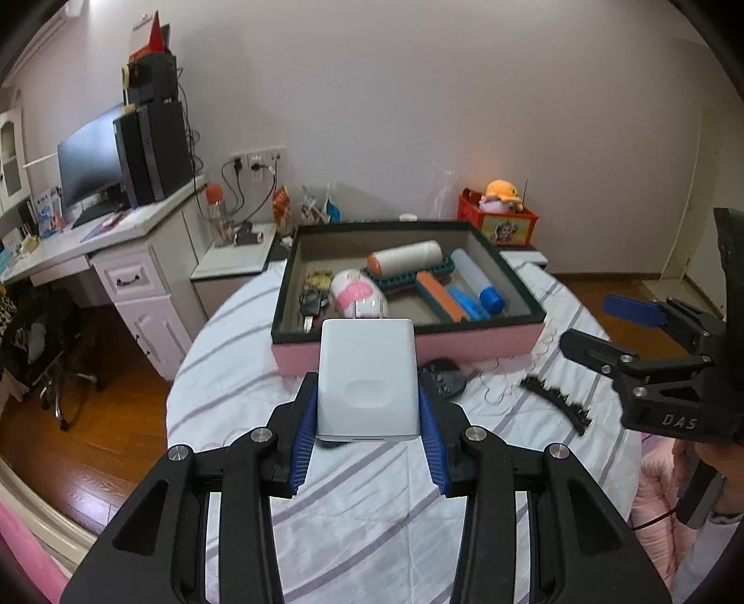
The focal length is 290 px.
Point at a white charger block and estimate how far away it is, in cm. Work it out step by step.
Position in the image: (368, 380)
Opposite edges: (318, 380), (417, 380)
Span in the image = 417 − 318 = 99 px
Physical span ≈ 3.6 cm
Depth = focal length × physical span ÷ span in the image = 290 × 3.6 ÷ 99 = 10.5 cm
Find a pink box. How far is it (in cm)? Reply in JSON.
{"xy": [337, 248], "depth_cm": 43.0}
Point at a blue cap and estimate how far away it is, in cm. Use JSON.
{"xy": [489, 296], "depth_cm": 33.2}
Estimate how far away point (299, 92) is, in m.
0.861
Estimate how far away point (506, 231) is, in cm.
109.7
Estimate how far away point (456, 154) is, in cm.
106.2
